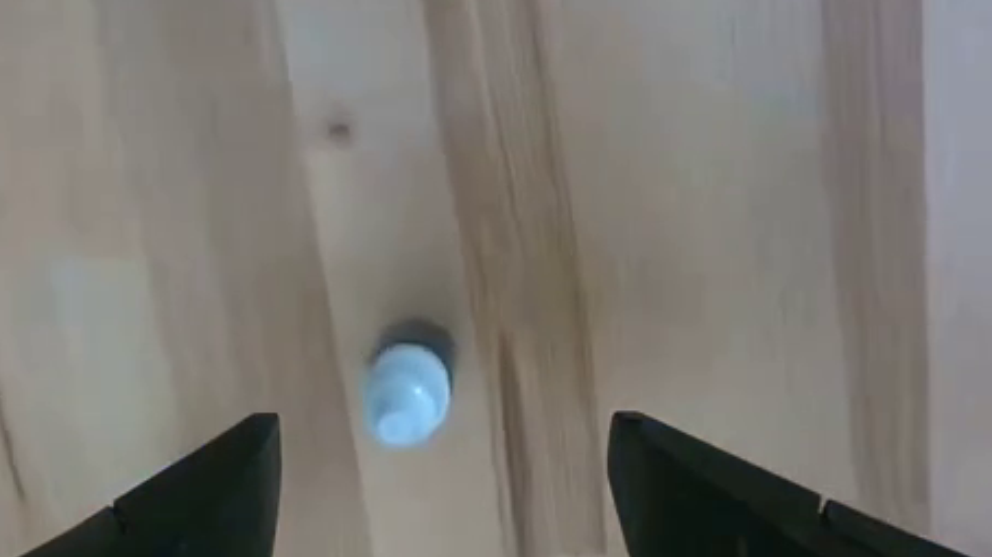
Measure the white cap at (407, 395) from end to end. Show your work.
True span ≈ 1.7 cm
Endpoints: (365, 395), (449, 395)
Span in pixels = 449 − 365 = 84 px
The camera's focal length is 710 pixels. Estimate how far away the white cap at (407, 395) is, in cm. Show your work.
Depth = focal length × true span ÷ span in pixels = 710 × 1.7 ÷ 84 = 14.4 cm
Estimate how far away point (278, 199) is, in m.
0.167
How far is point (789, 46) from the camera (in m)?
0.146
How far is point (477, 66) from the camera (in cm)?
15.5
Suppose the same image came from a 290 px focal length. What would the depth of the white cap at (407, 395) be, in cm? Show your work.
Depth = focal length × true span ÷ span in pixels = 290 × 1.7 ÷ 84 = 5.9 cm
